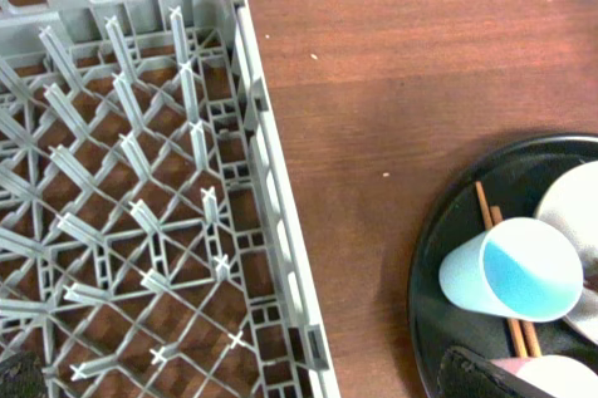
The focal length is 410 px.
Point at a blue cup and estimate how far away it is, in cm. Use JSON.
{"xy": [510, 275], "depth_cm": 34.1}
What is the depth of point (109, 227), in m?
0.37
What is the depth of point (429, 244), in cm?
38.7
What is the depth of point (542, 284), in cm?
31.9
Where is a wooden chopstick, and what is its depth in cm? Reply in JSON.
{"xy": [515, 330], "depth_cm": 36.7}
